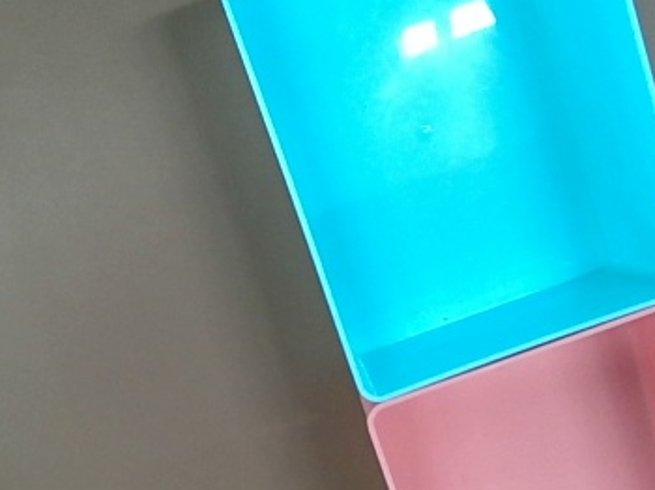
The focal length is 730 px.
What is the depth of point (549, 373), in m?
0.592
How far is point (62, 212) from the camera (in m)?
0.572
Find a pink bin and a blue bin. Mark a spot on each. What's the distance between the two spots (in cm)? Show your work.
Pink bin: pixel (573, 489), depth: about 60.7 cm
Blue bin: pixel (436, 23), depth: about 55.3 cm
Gap across the image: about 39.3 cm
Depth gap = 60.7 - 55.3 = 5.4 cm
Total distance = sqrt(gap across the image^2 + depth gap^2) = sqrt(39.3^2 + 5.4^2) = 39.7 cm
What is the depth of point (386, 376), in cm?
52.2
